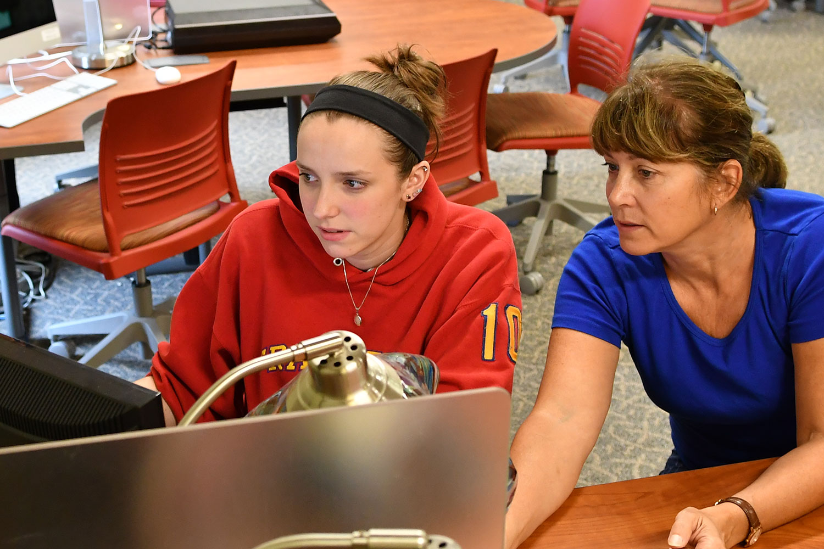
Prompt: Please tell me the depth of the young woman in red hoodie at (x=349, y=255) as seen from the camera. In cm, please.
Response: 190.7 centimetres

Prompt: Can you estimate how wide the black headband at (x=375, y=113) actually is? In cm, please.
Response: 4.0 centimetres

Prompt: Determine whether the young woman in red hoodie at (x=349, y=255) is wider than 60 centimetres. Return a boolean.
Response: false

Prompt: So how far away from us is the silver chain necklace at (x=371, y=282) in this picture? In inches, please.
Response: 78.3 inches

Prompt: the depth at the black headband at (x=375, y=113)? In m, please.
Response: 1.886 metres

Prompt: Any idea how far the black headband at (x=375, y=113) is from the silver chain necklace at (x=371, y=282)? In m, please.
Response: 0.262 metres

